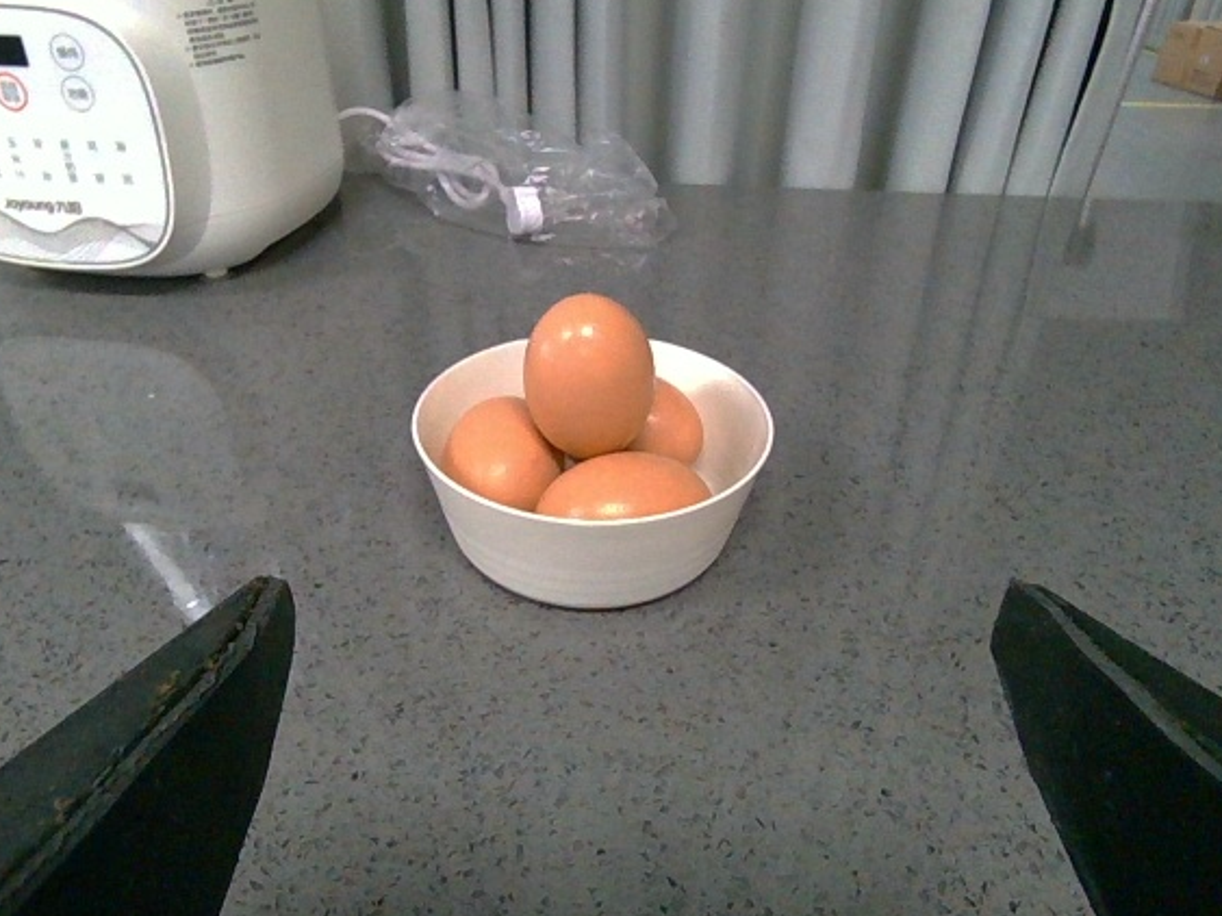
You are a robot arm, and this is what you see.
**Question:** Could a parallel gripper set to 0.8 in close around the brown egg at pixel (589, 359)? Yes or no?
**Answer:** No

